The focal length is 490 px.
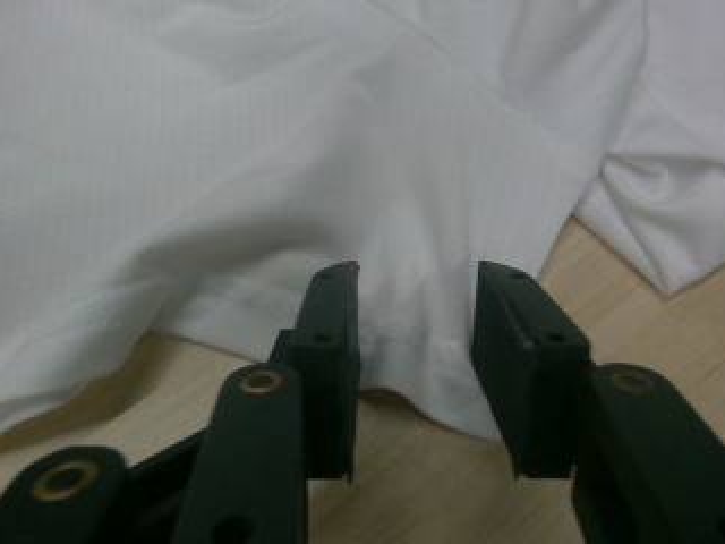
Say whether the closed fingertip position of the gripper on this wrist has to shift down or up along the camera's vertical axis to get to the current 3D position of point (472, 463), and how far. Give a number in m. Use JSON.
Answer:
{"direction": "down", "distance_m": 0.035}

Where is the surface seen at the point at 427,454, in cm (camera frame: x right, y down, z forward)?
(1.4, 4.0, 10.6)

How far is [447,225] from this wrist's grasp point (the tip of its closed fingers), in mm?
24

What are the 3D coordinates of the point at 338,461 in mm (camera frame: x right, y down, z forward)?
(-4, 29, 74)

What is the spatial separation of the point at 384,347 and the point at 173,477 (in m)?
0.050

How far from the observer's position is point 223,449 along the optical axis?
0.057 meters

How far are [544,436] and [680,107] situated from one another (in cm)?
12.4

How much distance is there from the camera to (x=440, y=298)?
0.330 feet

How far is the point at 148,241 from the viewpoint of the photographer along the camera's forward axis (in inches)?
3.98

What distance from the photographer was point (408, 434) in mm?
108

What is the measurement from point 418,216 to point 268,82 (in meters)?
0.061

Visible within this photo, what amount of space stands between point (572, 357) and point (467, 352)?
2.8 cm

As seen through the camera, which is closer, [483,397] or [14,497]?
[14,497]

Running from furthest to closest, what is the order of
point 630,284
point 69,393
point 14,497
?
point 630,284
point 69,393
point 14,497

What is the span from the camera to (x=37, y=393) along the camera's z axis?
0.097 m

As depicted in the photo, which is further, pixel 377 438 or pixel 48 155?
pixel 48 155

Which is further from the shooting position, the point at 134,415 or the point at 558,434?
the point at 134,415

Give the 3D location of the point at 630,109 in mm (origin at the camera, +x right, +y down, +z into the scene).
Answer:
(80, -48, 144)

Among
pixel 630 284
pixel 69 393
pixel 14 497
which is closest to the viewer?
pixel 14 497

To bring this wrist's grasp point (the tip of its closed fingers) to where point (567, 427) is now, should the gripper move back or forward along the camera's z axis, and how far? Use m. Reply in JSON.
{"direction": "back", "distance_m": 0.040}

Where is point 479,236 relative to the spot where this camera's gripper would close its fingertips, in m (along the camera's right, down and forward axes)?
(0.018, -0.015, 0.013)

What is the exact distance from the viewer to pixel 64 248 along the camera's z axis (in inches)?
4.82

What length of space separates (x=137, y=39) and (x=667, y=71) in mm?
165

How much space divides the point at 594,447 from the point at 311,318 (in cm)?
4.5

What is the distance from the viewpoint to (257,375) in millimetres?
71

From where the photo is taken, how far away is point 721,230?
0.417ft

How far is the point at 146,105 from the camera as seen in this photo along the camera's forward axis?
141 mm
